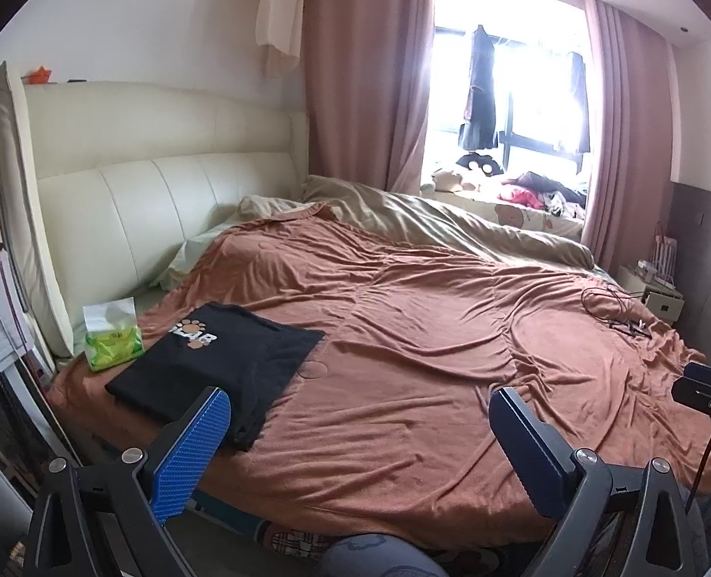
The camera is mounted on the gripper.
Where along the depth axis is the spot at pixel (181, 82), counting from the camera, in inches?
32.4 inches.
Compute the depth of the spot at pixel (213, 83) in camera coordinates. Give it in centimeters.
99.7 centimeters.
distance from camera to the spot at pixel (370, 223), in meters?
1.289 meters.
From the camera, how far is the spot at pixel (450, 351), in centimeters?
62.7 centimeters.
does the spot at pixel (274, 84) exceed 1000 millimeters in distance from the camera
Yes.
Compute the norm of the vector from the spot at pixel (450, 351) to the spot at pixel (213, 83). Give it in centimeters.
132.2 centimeters.
